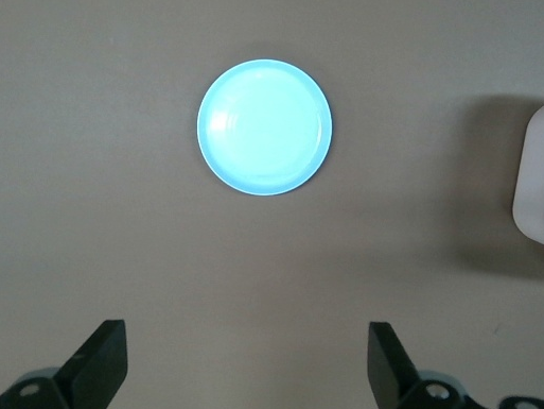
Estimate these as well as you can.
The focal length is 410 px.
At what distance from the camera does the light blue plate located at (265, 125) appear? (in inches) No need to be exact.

23 in, roughly.

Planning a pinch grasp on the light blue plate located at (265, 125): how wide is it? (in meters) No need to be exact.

The light blue plate located at (265, 125): about 0.19 m.

